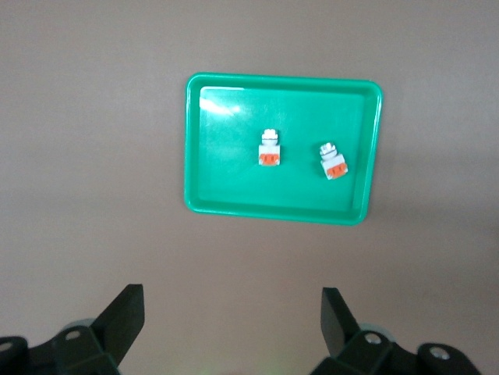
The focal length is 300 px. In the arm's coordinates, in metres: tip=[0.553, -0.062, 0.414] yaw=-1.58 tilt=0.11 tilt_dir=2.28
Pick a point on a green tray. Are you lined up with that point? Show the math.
Green tray: pixel (313, 112)
Where the gripper would land: (264, 188)
Error right in the picture ≈ 0.089 m
Error up in the picture ≈ 0.137 m
Picture right, in the arm's axes = (cos(yaw), sin(yaw)) = (cos(-1.58), sin(-1.58)) = (-0.009, -1.000)
Picture up, in the arm's axes = (-sin(yaw), cos(yaw)) = (1.000, -0.009)
Move = error right × picture right + error up × picture up = 0.089 × (-0.009, -1.000) + 0.137 × (1.000, -0.009) = (0.136, -0.090) m
New position = tip + move = (0.553, -0.062) + (0.136, -0.090) = (0.689, -0.152) m
Length of the move = √(0.136² + (-0.090)²) = 0.163 m
Lined up (within 0.02 m)? 0.163 ≥ 0.02, so no
